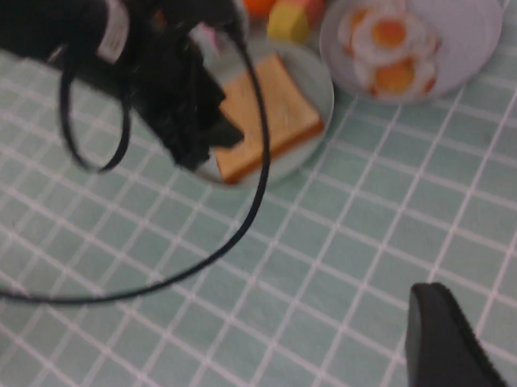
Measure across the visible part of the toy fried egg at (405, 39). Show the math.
Physical span ≈ 9.2 cm
Edges: (351, 39), (438, 39)
Span in the image = 438 - 351 = 87 px
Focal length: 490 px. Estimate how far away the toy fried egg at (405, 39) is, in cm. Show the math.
Distance from the camera = focal length * physical span / span in the image = 490 * 9.2 / 87 = 51.8 cm
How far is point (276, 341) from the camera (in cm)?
42.8
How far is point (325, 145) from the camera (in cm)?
50.8
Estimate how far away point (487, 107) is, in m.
0.477
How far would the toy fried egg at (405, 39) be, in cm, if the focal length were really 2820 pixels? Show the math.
Distance from the camera = focal length * physical span / span in the image = 2820 * 9.2 / 87 = 298.2 cm
